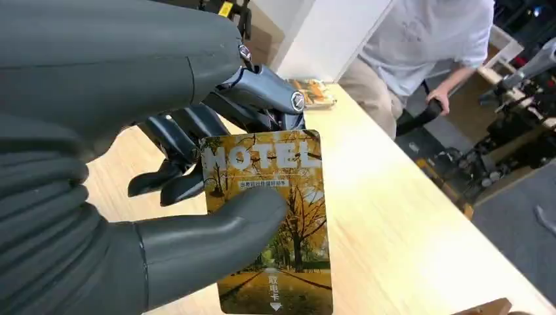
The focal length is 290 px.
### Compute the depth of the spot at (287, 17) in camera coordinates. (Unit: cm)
45.0 centimetres.

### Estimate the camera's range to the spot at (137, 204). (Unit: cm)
I'd say 24.6 centimetres.

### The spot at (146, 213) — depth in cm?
The depth is 24.5 centimetres.

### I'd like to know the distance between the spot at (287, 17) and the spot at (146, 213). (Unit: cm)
Estimated: 36.5 centimetres.

